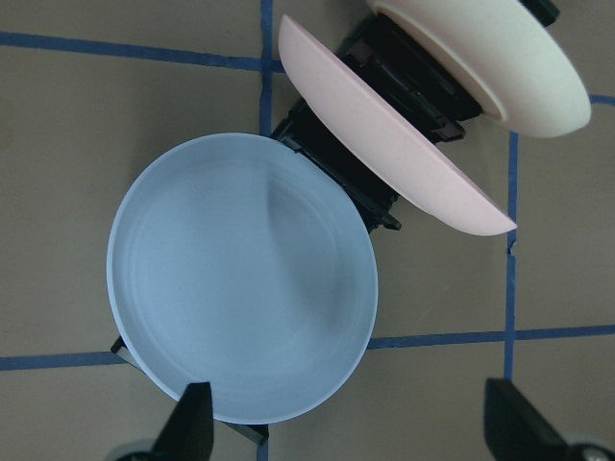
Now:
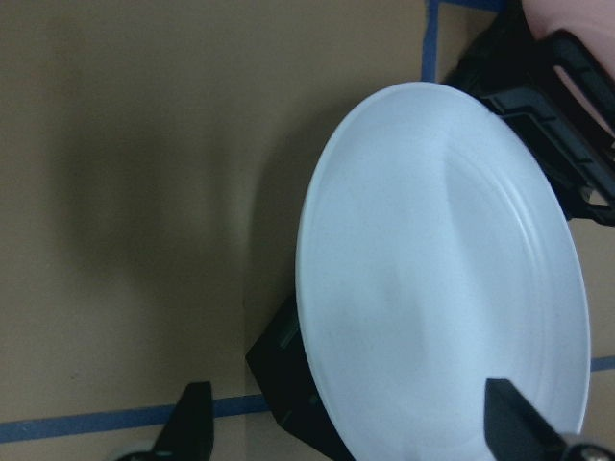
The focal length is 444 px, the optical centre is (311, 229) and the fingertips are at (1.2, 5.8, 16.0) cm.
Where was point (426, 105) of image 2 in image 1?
[237, 146]
